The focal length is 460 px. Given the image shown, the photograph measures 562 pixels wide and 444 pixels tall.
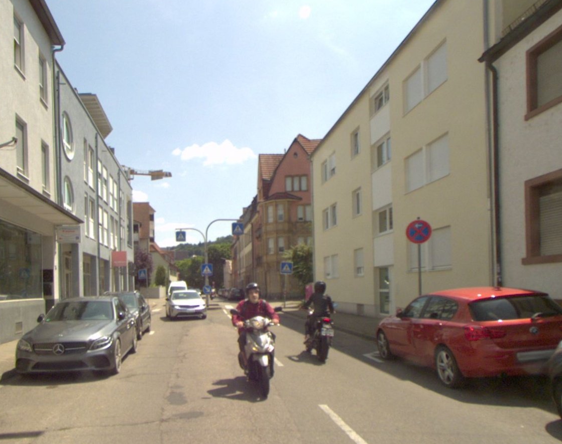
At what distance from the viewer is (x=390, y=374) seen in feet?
28.3

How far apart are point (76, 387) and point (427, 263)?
11778 millimetres

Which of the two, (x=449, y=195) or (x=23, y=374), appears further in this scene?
(x=449, y=195)

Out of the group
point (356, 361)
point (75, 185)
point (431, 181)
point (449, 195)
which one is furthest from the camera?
point (75, 185)

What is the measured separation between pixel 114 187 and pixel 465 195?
78.4ft

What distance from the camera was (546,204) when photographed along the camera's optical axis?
35.9 ft

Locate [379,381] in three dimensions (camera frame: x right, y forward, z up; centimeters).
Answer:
(166, 801, -279)

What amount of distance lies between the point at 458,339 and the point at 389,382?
1542mm

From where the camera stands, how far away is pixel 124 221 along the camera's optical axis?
34475mm

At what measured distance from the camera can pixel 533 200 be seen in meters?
11.0

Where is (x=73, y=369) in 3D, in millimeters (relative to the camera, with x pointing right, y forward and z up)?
(-3498, 6962, -2444)

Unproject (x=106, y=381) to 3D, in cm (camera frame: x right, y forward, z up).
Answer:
(-318, 759, -286)

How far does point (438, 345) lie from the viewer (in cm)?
738

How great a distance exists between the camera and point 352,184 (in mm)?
22951

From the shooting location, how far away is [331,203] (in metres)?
26.4

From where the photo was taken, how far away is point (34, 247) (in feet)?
52.3

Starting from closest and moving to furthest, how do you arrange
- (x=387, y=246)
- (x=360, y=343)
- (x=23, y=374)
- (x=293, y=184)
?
1. (x=23, y=374)
2. (x=360, y=343)
3. (x=387, y=246)
4. (x=293, y=184)

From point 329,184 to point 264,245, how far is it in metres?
25.5

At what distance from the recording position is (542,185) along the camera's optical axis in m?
10.7

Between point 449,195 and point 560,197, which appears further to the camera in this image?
point 449,195

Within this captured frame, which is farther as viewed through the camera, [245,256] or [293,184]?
[245,256]

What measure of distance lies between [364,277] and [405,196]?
5.03 metres

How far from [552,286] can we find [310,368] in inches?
207
